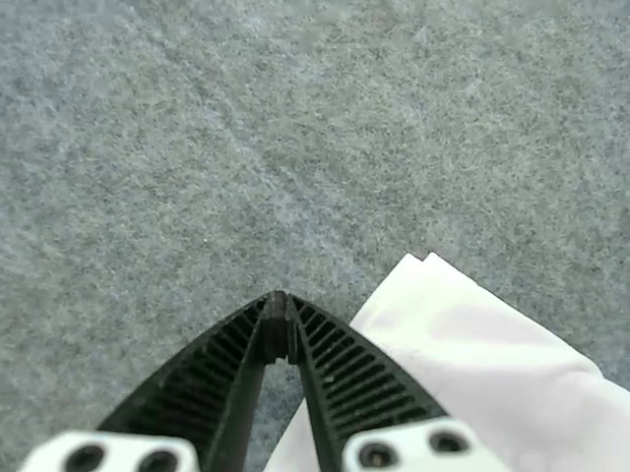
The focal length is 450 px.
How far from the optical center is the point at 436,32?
17.9cm

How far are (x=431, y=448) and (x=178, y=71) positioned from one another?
147 mm

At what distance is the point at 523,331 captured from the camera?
0.152 metres

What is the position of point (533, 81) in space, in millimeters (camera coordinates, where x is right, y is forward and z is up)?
(91, 180, 60)

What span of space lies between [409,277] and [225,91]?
0.094 m

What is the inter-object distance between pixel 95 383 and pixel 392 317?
0.097m

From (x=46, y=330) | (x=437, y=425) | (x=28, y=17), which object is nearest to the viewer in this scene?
(x=437, y=425)

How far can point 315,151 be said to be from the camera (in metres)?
0.163

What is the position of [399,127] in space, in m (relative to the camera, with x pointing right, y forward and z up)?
(0.035, 0.169, 0.039)

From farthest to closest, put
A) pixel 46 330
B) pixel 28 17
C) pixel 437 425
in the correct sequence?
1. pixel 28 17
2. pixel 46 330
3. pixel 437 425

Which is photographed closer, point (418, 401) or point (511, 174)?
point (418, 401)

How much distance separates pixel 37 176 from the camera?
151 millimetres

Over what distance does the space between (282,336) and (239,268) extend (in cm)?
3.9

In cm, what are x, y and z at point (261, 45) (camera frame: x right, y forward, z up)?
(-1.6, 17.0, 7.0)

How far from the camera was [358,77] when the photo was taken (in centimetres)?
17.1

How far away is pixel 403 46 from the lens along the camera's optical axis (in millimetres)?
176

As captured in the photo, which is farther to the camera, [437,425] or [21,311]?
[21,311]

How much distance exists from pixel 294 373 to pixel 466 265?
0.071m

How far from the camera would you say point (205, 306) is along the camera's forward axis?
14.8 cm

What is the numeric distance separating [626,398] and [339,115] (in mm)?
138

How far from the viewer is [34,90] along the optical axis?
0.157m

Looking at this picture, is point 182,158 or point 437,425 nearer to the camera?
point 437,425

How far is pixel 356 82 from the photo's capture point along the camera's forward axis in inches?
6.73
